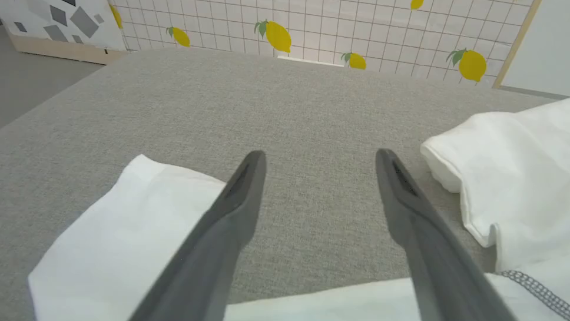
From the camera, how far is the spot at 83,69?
About 112.2cm.

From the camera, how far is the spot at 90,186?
About 22.7cm.

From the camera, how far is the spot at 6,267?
About 18.1cm.

